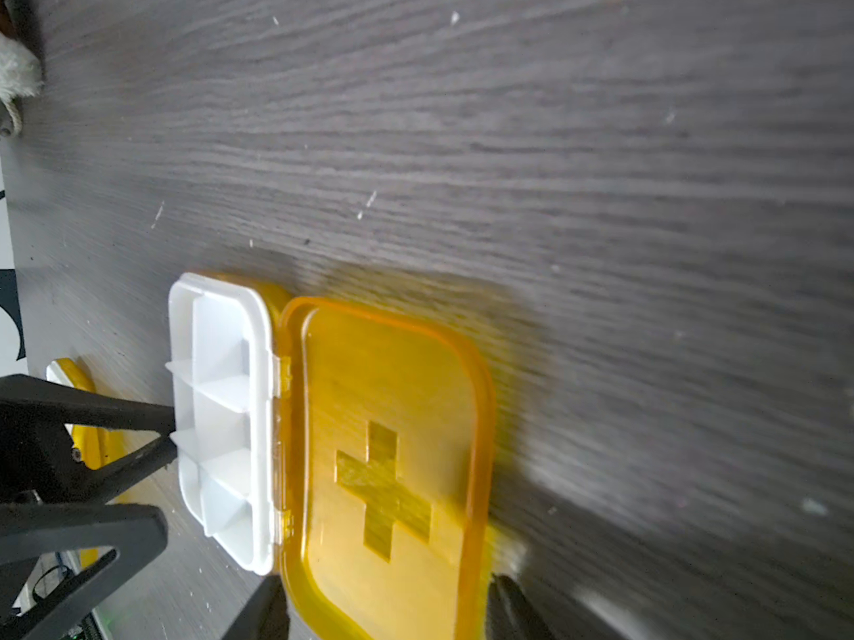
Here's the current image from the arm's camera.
the lid located at <384, 442> from gripper fingertips (centimetres):
3.2
